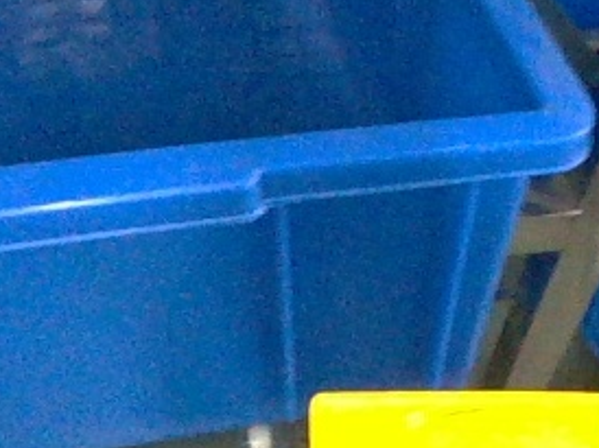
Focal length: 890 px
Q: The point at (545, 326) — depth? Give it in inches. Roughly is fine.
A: 24 inches, roughly.
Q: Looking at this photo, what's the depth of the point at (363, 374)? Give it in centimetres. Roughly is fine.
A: Roughly 37 centimetres.
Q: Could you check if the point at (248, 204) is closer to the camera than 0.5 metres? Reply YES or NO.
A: YES
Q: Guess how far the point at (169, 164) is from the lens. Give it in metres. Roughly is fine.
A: The camera is 0.28 metres from the point at (169, 164).
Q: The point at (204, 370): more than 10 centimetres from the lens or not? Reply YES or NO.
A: YES
